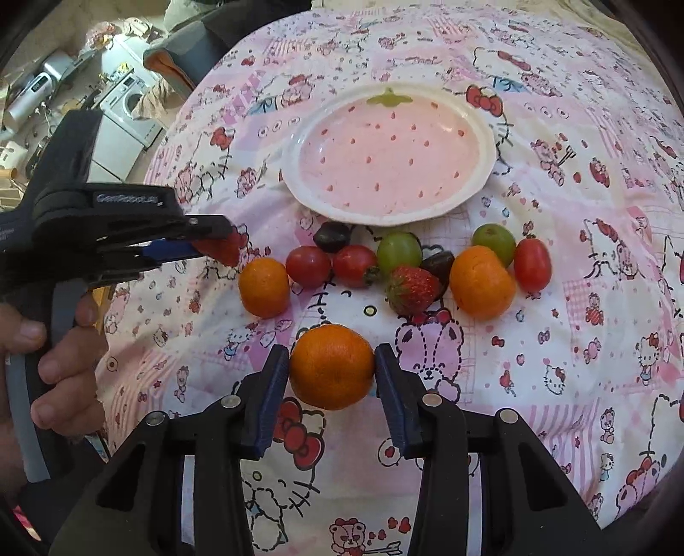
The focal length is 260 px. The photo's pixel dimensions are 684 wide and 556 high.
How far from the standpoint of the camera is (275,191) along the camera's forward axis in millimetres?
237

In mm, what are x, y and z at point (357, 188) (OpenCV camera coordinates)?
(23, -86, 226)

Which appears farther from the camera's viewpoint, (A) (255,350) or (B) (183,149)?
(B) (183,149)

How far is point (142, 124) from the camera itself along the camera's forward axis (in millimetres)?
1763

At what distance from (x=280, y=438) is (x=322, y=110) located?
0.31 m

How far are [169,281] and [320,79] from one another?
0.33 metres

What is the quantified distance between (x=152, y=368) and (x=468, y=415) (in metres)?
0.24

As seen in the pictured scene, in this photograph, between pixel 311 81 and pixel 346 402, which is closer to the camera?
pixel 346 402

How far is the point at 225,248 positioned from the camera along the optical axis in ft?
0.63

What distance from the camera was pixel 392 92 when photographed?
234 millimetres

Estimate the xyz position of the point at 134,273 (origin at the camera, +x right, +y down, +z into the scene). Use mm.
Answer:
(-161, -9, 173)

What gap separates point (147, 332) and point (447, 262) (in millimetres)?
281

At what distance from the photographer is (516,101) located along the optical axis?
0.18m

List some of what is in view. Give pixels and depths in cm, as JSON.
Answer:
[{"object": "pink strawberry-patterned plate", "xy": [479, 180], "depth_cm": 16.7}, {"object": "round orange tangerine", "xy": [331, 366], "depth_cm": 11.0}]

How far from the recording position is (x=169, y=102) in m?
0.57

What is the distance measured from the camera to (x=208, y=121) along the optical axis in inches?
12.26

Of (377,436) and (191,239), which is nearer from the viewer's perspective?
(377,436)

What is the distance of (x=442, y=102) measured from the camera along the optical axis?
208 mm
